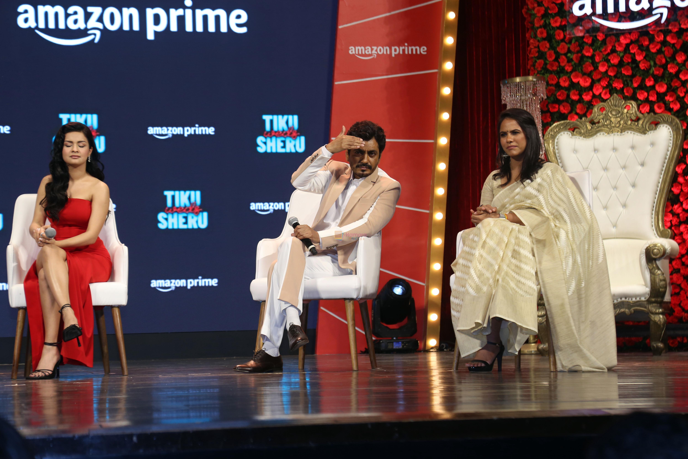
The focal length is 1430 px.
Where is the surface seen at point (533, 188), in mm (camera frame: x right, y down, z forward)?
(862, -185, 6473)

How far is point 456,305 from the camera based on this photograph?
623 cm

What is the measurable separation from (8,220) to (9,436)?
8.22 m

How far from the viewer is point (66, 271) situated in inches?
264

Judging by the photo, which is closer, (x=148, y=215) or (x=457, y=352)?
(x=457, y=352)

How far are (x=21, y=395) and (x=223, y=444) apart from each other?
216cm

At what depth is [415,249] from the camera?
10192mm

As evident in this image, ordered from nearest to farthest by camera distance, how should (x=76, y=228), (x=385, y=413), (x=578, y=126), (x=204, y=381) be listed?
(x=385, y=413) < (x=204, y=381) < (x=76, y=228) < (x=578, y=126)

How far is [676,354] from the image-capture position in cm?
875

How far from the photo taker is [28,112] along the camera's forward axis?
9.55 metres

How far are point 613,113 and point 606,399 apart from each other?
5892mm

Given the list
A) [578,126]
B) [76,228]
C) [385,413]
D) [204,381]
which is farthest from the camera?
[578,126]

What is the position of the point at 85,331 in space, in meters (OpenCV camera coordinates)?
(-1.22, 0.48, 6.73)

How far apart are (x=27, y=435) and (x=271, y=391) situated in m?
1.95

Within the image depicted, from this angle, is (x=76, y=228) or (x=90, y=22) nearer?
(x=76, y=228)

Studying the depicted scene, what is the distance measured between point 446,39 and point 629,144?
1.71 meters

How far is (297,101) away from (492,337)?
177 inches

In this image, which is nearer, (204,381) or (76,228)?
(204,381)

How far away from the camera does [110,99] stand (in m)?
9.75

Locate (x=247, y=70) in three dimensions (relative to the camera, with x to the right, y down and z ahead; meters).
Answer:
(-0.68, -1.12, 10.11)

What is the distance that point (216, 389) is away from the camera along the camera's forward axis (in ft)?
15.8

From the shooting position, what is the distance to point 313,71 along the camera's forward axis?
1026 cm

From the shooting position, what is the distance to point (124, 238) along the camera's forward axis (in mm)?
9796
